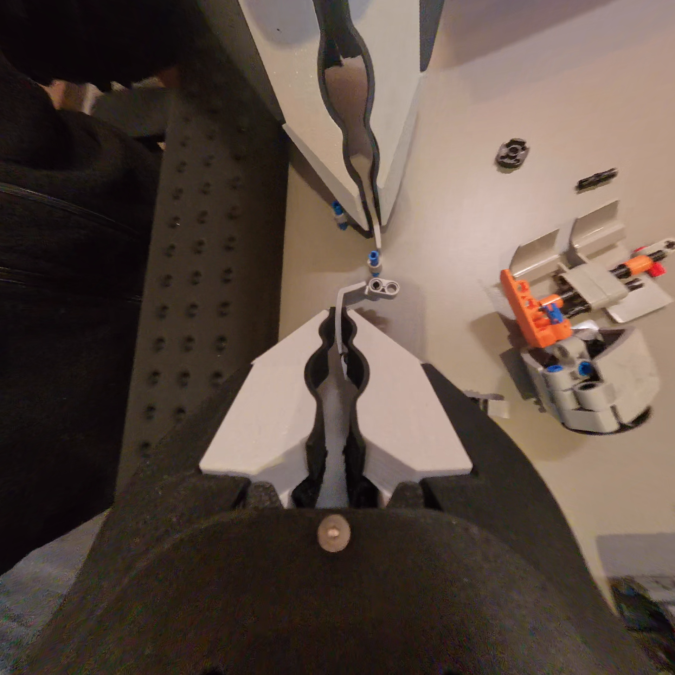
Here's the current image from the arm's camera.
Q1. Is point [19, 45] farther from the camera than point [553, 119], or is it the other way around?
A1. point [19, 45]

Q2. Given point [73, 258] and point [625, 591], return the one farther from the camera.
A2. point [73, 258]

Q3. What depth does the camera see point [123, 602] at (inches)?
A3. approximately 1.6 in

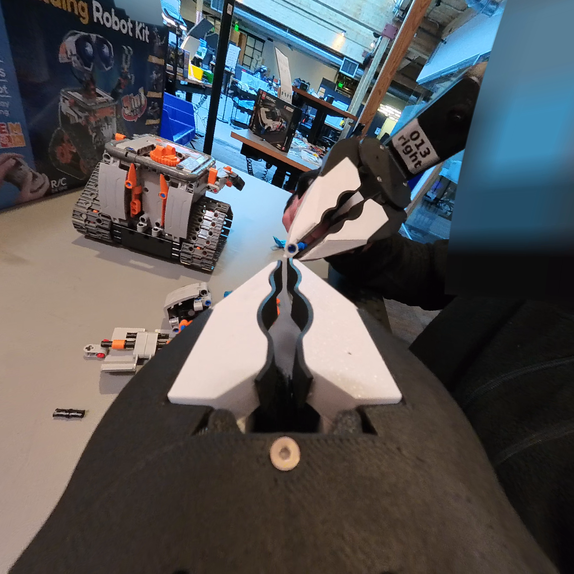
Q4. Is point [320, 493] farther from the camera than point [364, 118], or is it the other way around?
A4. point [364, 118]

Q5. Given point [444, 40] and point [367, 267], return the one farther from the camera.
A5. point [444, 40]

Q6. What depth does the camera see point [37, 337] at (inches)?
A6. approximately 7.5 in

